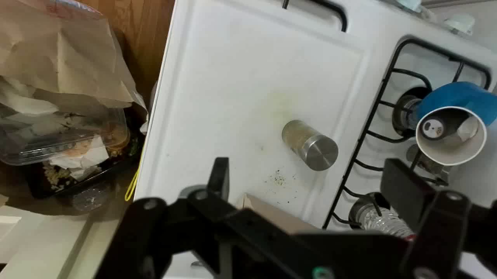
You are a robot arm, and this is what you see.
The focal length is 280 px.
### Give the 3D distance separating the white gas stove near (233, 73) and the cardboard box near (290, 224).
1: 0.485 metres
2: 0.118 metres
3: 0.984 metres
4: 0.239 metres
4

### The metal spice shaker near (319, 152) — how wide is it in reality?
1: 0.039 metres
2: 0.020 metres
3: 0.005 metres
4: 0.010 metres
1

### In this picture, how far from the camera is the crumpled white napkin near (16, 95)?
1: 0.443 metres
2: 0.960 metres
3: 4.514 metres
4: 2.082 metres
1

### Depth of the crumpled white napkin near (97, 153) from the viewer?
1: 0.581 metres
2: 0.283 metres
1

